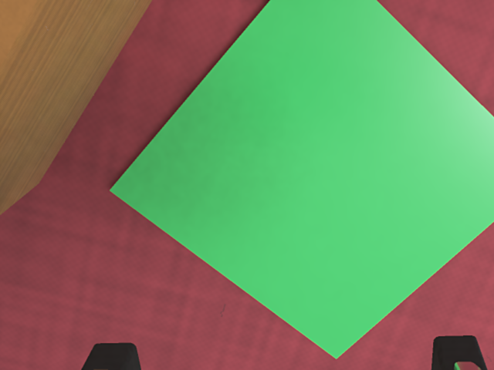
alignment offset from the gripper's centerline to the tile (mm; positive means right and down):
(9, -4)
pixel x=195, y=302 side relative to gripper (left/right):
left
pixel x=88, y=46 left-right relation to gripper:
left
remaining fingertip advance to the tile (mm):
89
Up/down (gripper camera) from the tool axis to pixel x=88, y=46:
up
pixel x=157, y=208 offset left or right of the fingertips (mm; use signs: + is right):
-51
